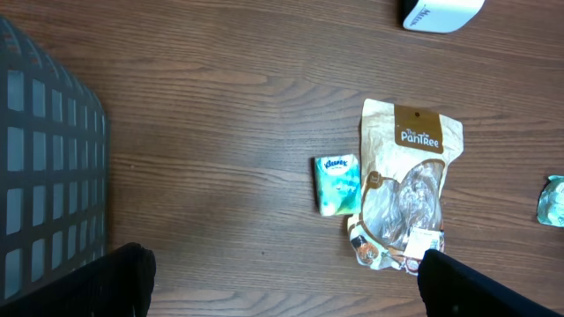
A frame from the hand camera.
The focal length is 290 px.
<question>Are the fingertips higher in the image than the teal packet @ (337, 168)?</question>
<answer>no</answer>
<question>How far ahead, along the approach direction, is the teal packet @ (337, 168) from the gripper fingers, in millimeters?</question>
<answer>248 millimeters</answer>
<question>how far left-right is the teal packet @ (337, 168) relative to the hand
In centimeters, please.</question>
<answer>right: 6.8 centimeters</answer>
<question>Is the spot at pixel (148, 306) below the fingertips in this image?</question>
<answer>yes</answer>
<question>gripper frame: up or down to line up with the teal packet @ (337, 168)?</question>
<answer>down</answer>
